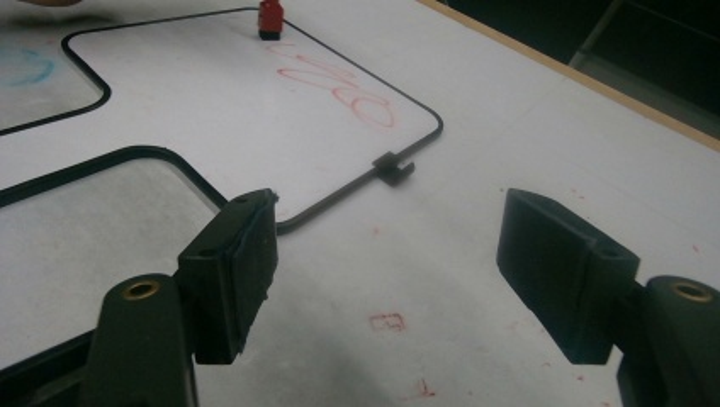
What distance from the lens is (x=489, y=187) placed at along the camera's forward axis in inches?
8.71

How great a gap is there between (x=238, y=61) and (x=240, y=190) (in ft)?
0.404

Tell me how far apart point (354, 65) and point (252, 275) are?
0.239 m

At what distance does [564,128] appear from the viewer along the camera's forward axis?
0.294 metres

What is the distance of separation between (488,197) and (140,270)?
177 millimetres

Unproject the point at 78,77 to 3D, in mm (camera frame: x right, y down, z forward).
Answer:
(-162, -73, 211)

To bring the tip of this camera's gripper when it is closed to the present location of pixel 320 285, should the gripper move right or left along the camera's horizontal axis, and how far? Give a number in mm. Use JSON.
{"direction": "left", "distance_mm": 25}

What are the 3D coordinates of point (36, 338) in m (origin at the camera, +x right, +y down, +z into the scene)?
(-0.103, 0.043, 0.117)

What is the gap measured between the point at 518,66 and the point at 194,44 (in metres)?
0.294

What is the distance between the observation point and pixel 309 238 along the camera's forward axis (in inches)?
6.58

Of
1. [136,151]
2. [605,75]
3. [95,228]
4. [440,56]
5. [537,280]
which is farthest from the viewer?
[605,75]

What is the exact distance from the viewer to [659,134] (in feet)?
1.059

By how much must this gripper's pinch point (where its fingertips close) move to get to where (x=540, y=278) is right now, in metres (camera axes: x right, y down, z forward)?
(0.033, 0.011, -0.028)

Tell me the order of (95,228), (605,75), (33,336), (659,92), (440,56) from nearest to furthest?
(33,336), (95,228), (440,56), (659,92), (605,75)

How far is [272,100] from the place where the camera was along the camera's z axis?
0.230 m

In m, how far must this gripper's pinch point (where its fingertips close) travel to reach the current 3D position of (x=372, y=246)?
0.061

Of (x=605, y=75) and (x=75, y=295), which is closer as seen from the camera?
(x=75, y=295)

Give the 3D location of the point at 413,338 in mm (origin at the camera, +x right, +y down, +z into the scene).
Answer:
(21, 53, 145)

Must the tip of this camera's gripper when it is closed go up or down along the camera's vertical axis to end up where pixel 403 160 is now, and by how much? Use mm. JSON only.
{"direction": "up", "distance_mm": 32}

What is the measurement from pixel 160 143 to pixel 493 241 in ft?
0.578

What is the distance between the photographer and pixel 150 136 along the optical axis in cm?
18.6

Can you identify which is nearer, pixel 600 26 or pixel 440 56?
pixel 440 56

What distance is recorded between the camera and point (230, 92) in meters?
0.227

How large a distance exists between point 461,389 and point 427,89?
0.730 feet

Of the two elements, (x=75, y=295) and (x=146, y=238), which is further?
(x=146, y=238)

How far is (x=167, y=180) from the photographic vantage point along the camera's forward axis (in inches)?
6.77

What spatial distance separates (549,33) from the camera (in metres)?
1.479
